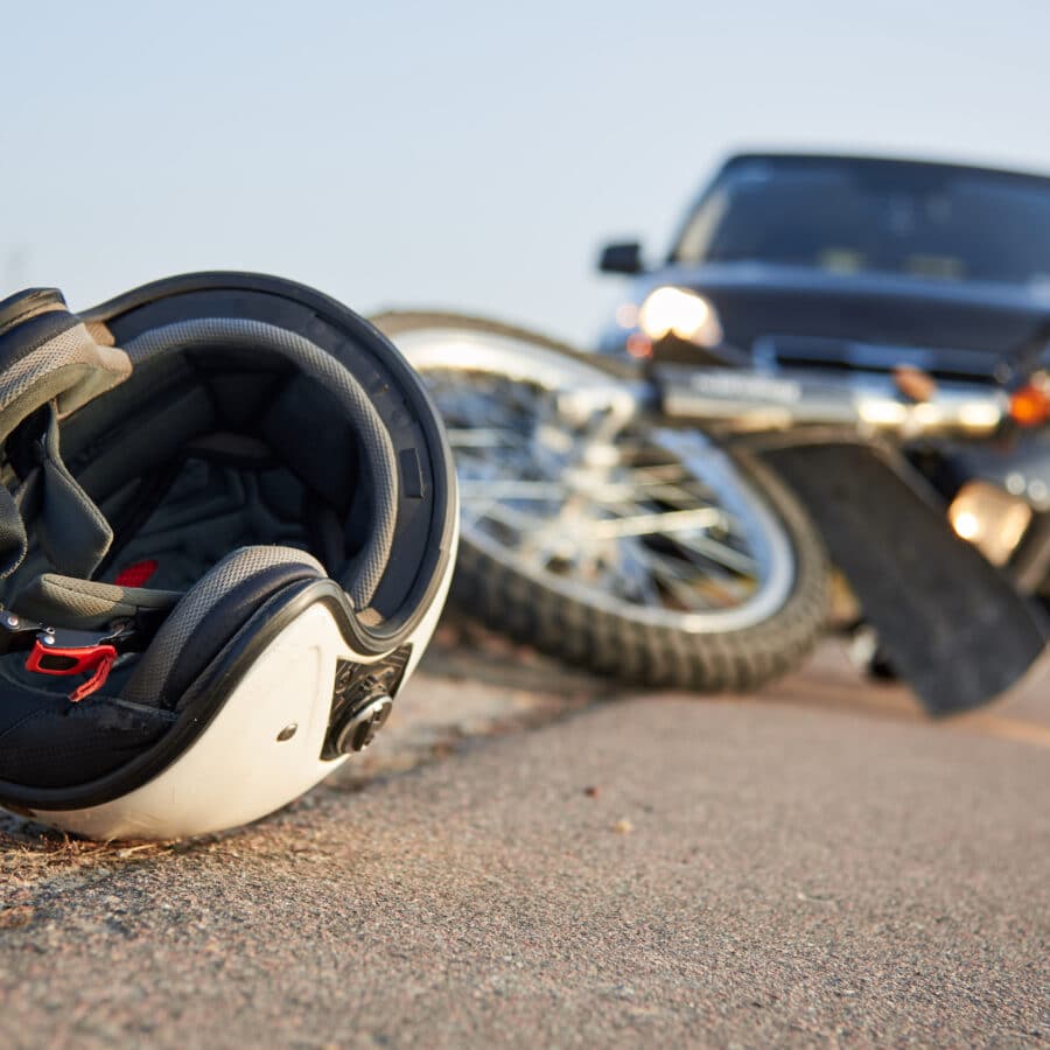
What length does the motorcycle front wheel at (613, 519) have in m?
about 0.50 metres
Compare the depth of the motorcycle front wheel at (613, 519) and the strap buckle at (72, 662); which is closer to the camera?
the strap buckle
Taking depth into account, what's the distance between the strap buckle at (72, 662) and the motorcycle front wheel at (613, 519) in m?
about 0.88 metres
